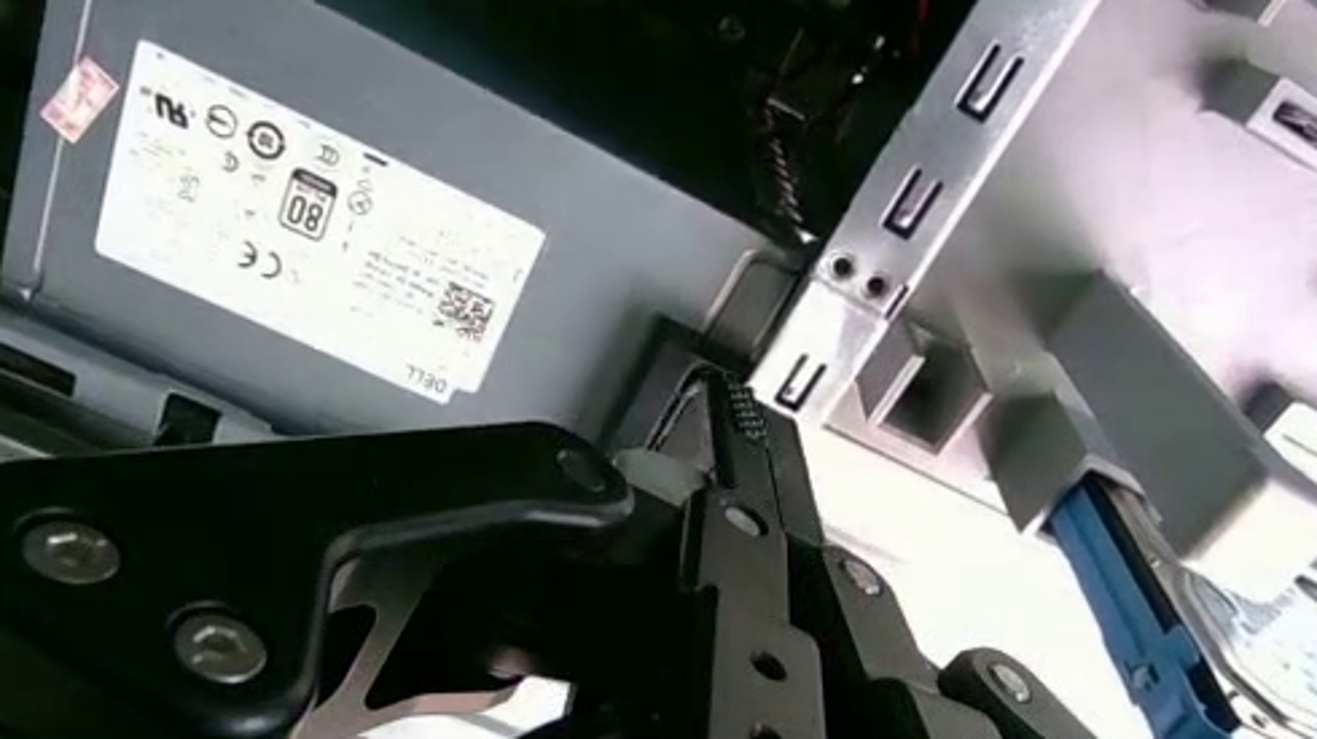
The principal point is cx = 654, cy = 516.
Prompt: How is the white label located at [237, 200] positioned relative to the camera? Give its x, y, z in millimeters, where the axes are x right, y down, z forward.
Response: -77, -58, 196

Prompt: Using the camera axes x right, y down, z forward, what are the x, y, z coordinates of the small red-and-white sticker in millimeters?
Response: -100, -75, 186

